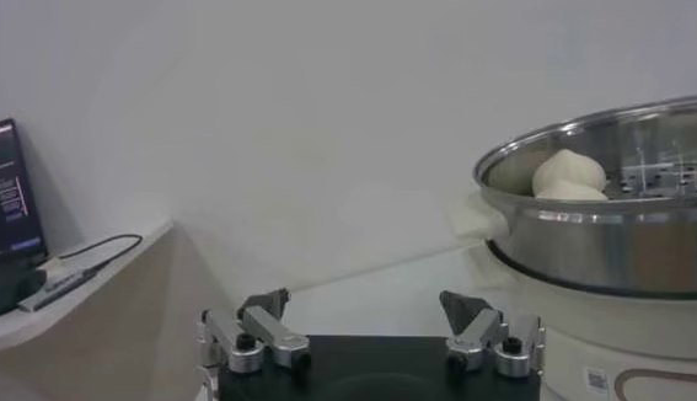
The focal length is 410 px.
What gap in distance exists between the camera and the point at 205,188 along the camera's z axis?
73.5 centimetres

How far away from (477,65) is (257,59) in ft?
1.181

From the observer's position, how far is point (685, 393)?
30.4 cm

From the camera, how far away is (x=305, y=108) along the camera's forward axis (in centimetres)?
68.5

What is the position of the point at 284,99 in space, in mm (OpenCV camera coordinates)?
(-108, -171, 683)

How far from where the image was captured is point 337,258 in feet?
2.490

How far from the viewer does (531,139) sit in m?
0.485

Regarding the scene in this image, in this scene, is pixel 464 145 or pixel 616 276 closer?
pixel 616 276

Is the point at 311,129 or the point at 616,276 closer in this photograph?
the point at 616,276

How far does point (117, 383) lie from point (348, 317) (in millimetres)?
592

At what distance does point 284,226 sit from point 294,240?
1.24 inches

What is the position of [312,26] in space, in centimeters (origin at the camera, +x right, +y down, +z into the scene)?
(-5.7, -27.9, 64.8)

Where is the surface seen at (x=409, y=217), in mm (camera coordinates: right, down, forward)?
(111, 30, 727)

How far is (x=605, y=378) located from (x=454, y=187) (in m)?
0.411

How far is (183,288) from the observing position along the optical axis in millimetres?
799

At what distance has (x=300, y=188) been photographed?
0.725 metres

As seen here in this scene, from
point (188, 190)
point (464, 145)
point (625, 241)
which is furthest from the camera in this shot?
point (188, 190)

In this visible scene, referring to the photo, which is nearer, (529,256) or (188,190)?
(529,256)

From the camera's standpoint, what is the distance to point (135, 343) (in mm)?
843

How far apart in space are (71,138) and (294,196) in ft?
1.349

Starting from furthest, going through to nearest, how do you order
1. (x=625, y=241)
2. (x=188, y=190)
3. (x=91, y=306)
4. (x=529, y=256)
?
(x=91, y=306)
(x=188, y=190)
(x=529, y=256)
(x=625, y=241)

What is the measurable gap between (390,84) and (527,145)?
0.874 ft

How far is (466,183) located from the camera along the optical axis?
2.312ft
